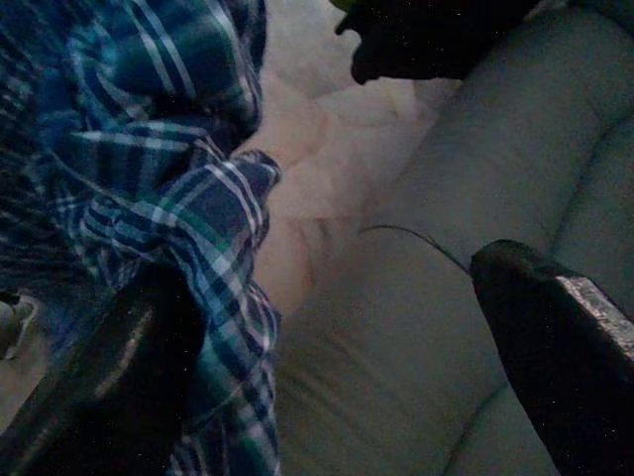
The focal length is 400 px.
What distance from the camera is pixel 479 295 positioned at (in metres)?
0.099

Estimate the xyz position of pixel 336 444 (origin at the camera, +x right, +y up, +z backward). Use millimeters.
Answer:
(18, -206, -387)

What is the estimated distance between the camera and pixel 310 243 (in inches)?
34.57

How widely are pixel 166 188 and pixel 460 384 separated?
0.449 meters

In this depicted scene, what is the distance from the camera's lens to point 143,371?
0.063 m

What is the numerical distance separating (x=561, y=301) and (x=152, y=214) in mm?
74

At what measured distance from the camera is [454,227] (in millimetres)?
481

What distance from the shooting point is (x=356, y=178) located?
3.081ft

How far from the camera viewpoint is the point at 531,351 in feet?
0.249

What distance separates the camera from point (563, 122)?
22.62 inches

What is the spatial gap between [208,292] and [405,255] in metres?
0.413

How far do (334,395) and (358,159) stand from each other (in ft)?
2.142

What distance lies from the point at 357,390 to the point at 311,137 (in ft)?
2.154

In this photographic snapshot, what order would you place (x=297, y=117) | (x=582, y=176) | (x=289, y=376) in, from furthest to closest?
1. (x=297, y=117)
2. (x=582, y=176)
3. (x=289, y=376)

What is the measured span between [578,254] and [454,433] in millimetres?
307

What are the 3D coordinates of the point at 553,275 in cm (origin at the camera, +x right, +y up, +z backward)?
(4.2, -0.7, -7.1)

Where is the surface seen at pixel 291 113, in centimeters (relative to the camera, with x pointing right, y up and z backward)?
(-6.1, 28.1, -93.7)

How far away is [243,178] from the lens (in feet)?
0.277

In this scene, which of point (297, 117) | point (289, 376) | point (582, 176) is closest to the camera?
point (289, 376)

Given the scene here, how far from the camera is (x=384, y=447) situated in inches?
15.75

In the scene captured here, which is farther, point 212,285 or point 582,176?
point 582,176

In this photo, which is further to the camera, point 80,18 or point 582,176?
point 582,176
